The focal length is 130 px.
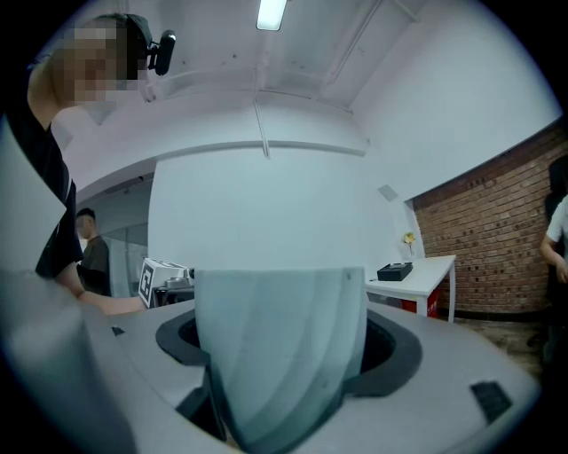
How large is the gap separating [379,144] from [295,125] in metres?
1.012

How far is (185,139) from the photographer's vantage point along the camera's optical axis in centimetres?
88.5

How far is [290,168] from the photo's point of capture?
3.559 ft

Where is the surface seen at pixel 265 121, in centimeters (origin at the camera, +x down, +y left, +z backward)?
(-105.4, 18.1, -108.6)

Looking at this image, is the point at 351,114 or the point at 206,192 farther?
the point at 351,114

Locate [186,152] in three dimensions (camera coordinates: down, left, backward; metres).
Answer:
(-0.662, 0.833, -0.901)

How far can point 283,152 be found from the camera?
3.639 ft

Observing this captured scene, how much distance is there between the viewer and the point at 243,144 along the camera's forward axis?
39.76 inches

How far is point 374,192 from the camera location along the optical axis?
4.137 ft

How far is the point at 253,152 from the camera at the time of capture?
1.044m

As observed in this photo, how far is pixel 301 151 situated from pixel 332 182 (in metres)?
0.415

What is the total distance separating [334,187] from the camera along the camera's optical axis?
1.143 metres

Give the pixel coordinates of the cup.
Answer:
[280,356]

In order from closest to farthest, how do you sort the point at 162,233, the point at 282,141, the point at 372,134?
the point at 162,233 → the point at 282,141 → the point at 372,134

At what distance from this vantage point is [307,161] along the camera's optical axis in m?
1.141

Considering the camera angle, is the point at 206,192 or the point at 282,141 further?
the point at 282,141

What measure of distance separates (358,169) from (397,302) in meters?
1.337

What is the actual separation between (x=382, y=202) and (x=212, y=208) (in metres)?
1.623
